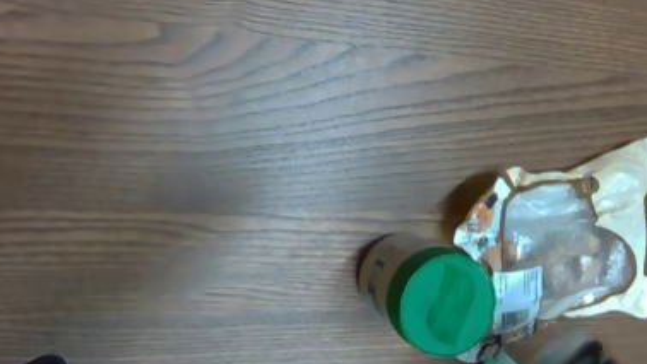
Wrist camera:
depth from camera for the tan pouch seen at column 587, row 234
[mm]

around 421 millimeters

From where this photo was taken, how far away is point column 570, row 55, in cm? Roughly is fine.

around 44 centimeters

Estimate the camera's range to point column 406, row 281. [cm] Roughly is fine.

around 33 centimeters

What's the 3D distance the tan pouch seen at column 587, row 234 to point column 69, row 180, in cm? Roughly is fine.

around 37 centimeters

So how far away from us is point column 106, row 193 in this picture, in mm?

around 365 millimeters

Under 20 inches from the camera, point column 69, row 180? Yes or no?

yes

